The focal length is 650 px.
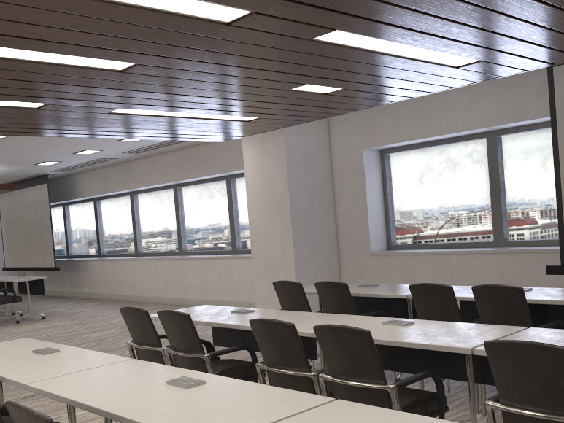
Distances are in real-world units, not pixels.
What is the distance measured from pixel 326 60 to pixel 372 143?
4.60 meters

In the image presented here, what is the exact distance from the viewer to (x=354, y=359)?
3.12 meters

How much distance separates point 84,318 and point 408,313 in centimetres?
754

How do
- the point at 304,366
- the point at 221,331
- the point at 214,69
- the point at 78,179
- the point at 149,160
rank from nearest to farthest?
the point at 304,366
the point at 214,69
the point at 221,331
the point at 149,160
the point at 78,179

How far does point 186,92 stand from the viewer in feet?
15.9

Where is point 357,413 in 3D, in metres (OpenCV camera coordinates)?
(0.26, 0.70, 2.20)

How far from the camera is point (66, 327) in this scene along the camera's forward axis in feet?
35.3

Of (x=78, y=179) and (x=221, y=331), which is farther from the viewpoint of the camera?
(x=78, y=179)

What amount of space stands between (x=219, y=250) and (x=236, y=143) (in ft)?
7.24

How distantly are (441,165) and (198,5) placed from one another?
5.93m

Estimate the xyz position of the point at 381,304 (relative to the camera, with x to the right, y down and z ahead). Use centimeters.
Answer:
(94, 89, 609)

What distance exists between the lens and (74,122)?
5832 millimetres

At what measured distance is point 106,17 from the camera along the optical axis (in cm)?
306

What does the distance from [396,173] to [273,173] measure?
5.61 feet

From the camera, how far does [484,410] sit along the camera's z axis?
439 cm

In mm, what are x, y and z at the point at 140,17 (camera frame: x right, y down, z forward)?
(-658, -906, 3095)

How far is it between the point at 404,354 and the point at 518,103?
4.17m

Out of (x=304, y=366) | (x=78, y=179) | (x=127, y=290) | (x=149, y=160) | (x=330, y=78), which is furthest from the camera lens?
(x=78, y=179)

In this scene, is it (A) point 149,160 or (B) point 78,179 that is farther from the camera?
(B) point 78,179

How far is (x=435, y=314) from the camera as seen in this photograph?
4581 mm

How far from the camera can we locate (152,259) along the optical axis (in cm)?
1309

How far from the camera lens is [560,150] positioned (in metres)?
6.13

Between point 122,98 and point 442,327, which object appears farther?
point 122,98
